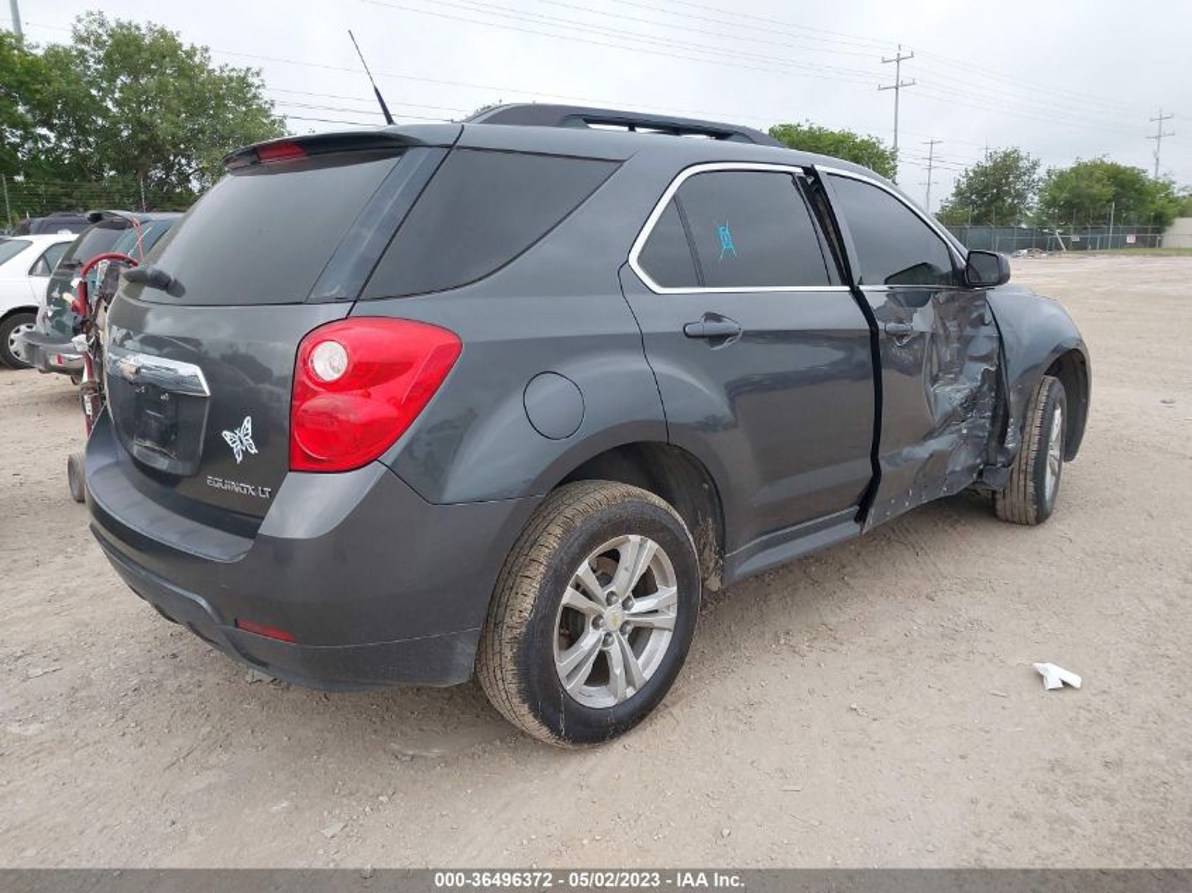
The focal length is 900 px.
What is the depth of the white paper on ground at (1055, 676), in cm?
307.6
